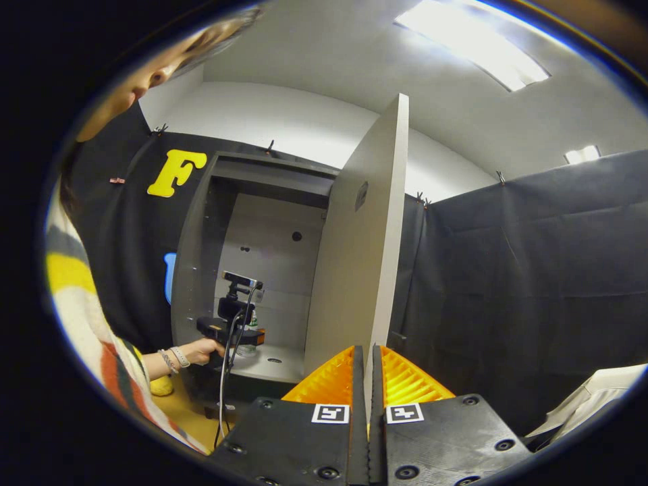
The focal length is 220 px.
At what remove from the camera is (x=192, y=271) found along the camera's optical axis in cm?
51.6

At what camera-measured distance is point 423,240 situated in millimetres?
1313

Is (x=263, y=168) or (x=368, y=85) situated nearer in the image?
(x=263, y=168)

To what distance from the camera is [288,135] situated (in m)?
1.342

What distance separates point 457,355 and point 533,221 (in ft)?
2.698

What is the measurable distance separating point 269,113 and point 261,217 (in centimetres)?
117.6

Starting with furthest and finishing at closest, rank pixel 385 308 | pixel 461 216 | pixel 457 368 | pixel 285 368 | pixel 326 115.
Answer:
pixel 326 115
pixel 461 216
pixel 457 368
pixel 285 368
pixel 385 308

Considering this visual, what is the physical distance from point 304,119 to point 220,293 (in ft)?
4.842

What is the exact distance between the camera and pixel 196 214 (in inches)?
20.16

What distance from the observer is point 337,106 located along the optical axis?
1569 mm

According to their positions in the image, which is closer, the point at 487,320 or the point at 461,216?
the point at 487,320

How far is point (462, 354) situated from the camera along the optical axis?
2.459ft

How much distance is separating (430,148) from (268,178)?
1896 millimetres

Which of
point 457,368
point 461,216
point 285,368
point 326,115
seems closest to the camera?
point 285,368

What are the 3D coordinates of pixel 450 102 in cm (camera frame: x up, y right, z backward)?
(144.7, 102.2, -128.5)

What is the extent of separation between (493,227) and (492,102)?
4.717ft

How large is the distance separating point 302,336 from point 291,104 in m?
1.837

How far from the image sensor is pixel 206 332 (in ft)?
1.190

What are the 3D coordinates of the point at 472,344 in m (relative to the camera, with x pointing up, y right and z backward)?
(-0.547, 0.666, -0.724)

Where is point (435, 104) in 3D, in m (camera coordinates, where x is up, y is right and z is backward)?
(1.448, 0.905, -1.376)

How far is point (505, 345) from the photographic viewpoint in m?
0.563

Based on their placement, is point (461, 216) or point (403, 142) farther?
point (461, 216)

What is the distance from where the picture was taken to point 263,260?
77.5cm
